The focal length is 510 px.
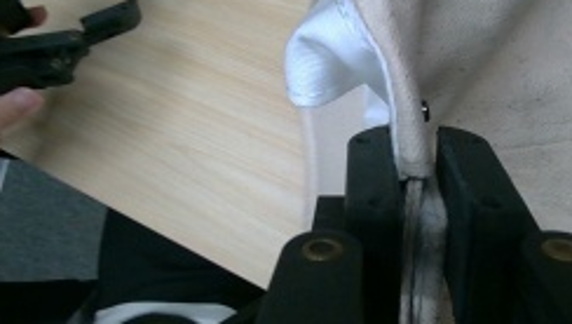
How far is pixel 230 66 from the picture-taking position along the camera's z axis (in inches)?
15.06

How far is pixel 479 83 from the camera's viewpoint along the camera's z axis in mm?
138

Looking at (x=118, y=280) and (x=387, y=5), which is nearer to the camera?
(x=387, y=5)

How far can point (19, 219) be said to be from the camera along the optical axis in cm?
139.9

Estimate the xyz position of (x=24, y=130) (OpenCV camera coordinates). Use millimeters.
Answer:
(-222, -28, 480)

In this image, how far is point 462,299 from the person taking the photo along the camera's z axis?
80 millimetres

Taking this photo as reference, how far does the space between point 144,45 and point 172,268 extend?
0.684 ft

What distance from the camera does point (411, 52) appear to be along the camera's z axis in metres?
0.104

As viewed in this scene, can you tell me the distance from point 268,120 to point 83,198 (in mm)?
1036

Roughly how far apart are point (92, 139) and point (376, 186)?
1.304 ft

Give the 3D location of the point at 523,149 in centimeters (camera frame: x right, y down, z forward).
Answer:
(7.4, -0.4, 14.9)

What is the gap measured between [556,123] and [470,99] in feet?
0.110

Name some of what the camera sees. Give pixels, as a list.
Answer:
- fabric (530, 19)

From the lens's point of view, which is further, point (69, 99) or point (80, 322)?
point (80, 322)

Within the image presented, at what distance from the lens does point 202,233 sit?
0.401 meters

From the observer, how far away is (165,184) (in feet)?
1.359

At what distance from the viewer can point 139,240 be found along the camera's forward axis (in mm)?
521

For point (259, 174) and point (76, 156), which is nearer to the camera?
point (259, 174)
